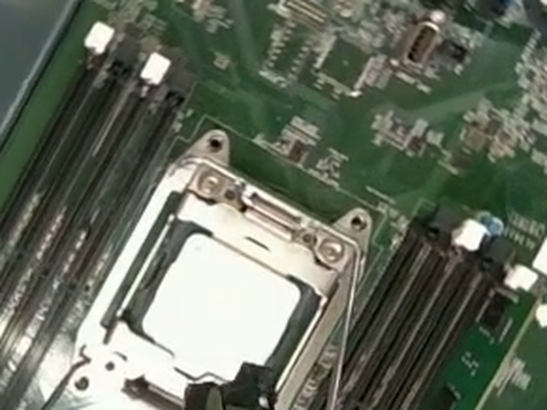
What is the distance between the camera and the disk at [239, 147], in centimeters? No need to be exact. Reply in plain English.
I don't see the disk anywhere in the frame.
What's the depth of point [78, 141] in this frame, in centimeters? No need to be exact. Reply in plain English.
25 cm or so.
How far is the cpu at [220, 309] from me, looking through this camera, in centimeters? No need to be exact. Reply in plain English.
It's 26 cm away.
Tell me the distance from the viewpoint to point [440, 132]. Measure in centimeters. No need to be exact. Reply in plain English.
About 27 cm from the camera.
